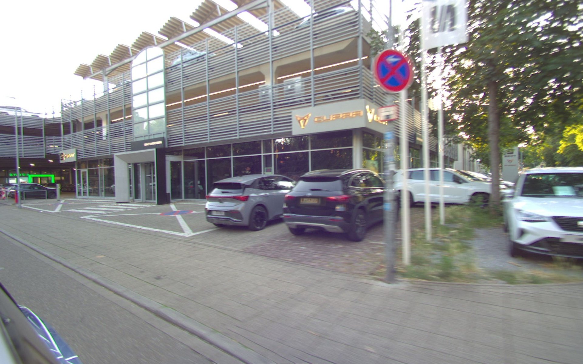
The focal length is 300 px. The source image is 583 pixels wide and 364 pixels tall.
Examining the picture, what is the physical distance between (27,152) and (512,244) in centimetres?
4269

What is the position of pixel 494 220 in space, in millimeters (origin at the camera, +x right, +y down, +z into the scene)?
(5742, 1072, 8376)

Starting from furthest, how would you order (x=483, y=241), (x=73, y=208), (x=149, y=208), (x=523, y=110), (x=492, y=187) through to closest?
(x=73, y=208)
(x=149, y=208)
(x=523, y=110)
(x=492, y=187)
(x=483, y=241)

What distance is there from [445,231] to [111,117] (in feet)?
84.9

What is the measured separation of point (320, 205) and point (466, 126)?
8542 mm

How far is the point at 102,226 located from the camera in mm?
11387

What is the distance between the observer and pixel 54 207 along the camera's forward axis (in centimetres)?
2098

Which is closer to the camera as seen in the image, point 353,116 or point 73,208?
point 353,116

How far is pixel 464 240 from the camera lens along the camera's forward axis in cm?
640

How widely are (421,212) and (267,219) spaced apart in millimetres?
5739

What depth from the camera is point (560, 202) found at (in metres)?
4.76

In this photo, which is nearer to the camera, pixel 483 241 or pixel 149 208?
pixel 483 241

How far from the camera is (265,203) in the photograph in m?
8.70

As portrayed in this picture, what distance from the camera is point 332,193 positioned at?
6.44 m

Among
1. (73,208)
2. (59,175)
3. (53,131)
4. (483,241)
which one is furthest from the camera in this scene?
(59,175)

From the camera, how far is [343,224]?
6298 mm

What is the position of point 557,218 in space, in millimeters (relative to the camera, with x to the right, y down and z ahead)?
(4014, 542, 4497)

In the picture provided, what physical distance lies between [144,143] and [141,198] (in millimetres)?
3416

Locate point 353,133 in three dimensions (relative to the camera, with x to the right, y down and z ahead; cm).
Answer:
(292, -205, 1336)

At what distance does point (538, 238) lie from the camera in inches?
180

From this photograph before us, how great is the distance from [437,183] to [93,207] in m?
19.3

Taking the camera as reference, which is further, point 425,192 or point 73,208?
point 73,208

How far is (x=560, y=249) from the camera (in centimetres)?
443
